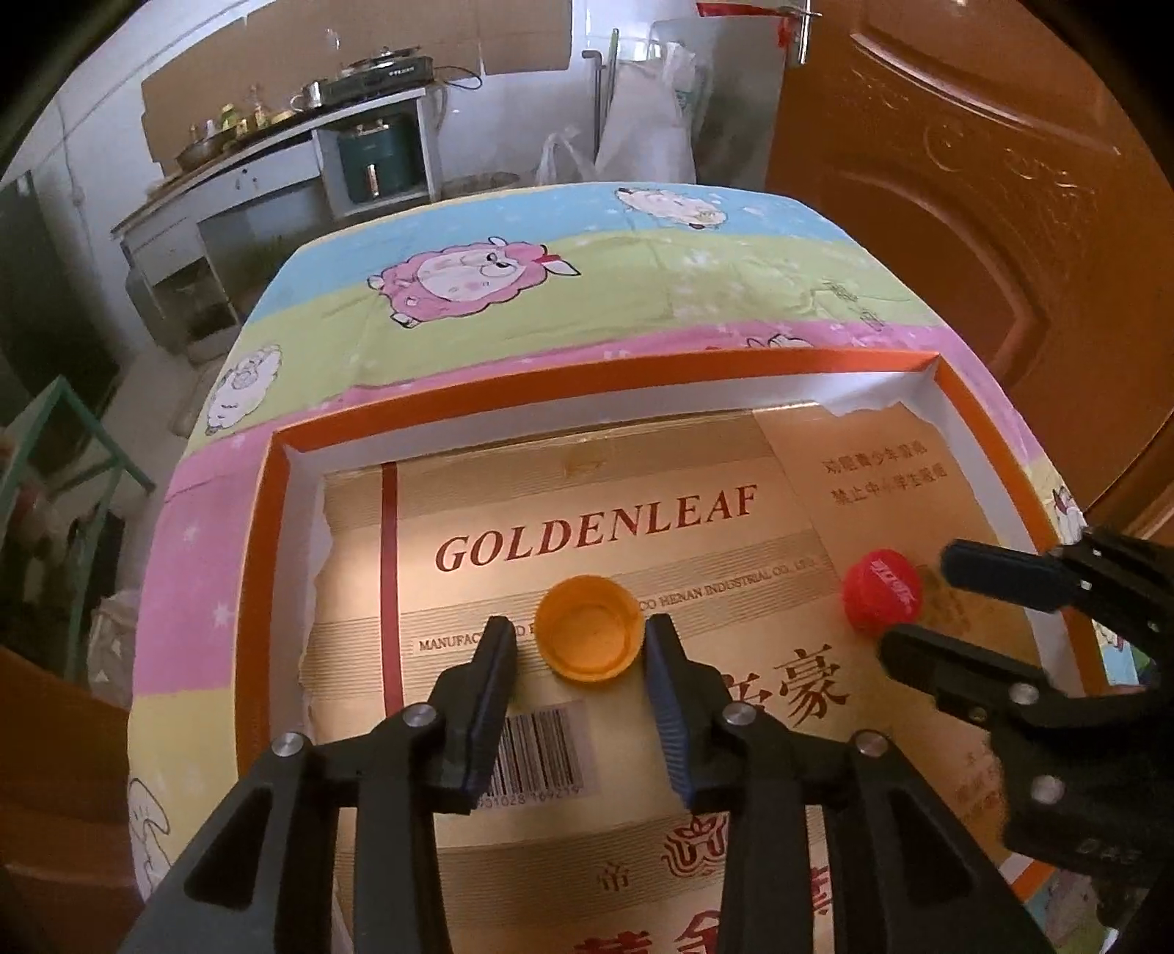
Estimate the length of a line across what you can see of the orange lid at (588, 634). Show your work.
Physical size ≈ 2.9 cm
Opposite edges: (588, 575), (588, 681)
Size in the image = 681 - 575 = 106 px
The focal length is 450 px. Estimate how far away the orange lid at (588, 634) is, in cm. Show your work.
Distance from the camera = focal length × physical size / size in the image = 450 × 2.9 / 106 = 12.3 cm
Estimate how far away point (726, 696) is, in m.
0.085
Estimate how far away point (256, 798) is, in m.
0.050
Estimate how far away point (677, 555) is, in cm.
14.1
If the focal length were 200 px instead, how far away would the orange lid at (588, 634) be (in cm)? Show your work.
Distance from the camera = focal length × physical size / size in the image = 200 × 2.9 / 106 = 5.5 cm
